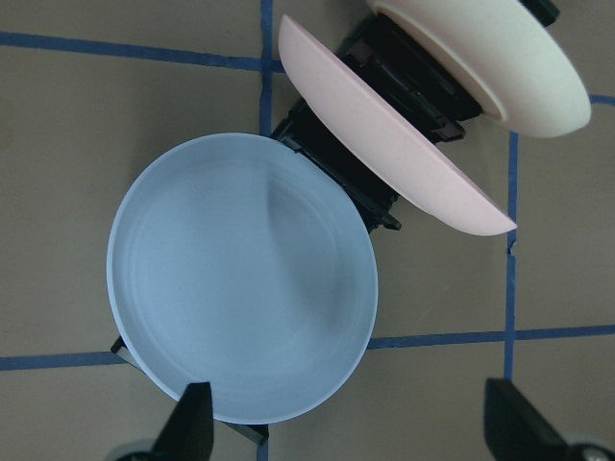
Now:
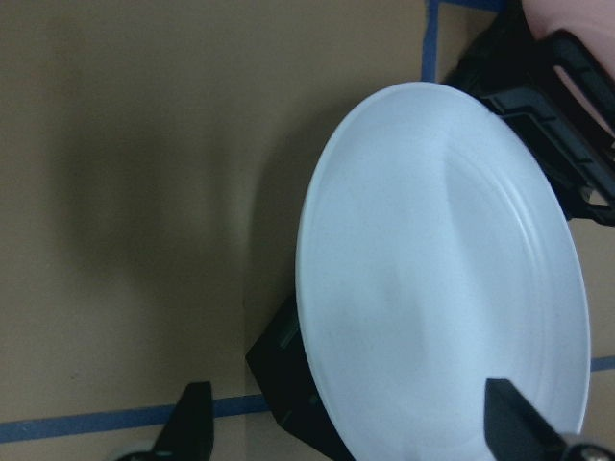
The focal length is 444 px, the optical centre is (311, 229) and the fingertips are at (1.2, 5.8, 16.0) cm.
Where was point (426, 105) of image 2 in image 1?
[237, 146]
